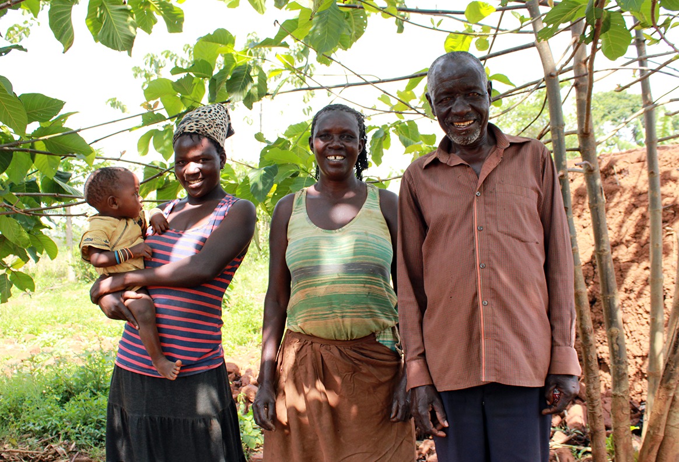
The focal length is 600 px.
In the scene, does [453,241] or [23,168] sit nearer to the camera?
[453,241]

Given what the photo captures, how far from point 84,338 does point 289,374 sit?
527cm

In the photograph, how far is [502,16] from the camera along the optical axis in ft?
7.04

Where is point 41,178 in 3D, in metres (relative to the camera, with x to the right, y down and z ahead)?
(-1.32, -0.23, 2.64)

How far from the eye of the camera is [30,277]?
2738 millimetres

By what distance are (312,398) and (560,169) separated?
42.6 inches

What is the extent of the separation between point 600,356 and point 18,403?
11.7 feet

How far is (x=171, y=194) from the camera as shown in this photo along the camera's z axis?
99.7 inches

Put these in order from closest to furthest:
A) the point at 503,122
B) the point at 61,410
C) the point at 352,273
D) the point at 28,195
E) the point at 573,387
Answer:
the point at 573,387 < the point at 352,273 < the point at 28,195 < the point at 61,410 < the point at 503,122

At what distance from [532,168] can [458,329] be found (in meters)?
0.47

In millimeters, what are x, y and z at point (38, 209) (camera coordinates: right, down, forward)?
(-1093, -77, 2174)

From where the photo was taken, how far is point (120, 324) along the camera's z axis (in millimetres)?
6914

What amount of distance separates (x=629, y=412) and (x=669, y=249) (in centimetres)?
130

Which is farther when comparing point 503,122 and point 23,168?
point 503,122

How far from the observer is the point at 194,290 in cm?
192

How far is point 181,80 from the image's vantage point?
87.8 inches

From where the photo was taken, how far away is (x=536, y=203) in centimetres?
156

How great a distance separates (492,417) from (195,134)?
4.21 ft

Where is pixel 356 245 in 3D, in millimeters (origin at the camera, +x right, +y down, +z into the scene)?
(53, 44, 1855)

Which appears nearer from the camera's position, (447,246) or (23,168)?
(447,246)

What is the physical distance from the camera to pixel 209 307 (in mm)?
1943

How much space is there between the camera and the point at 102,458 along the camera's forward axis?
3164mm

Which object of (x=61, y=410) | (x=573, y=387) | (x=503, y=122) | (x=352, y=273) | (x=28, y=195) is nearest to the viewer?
(x=573, y=387)
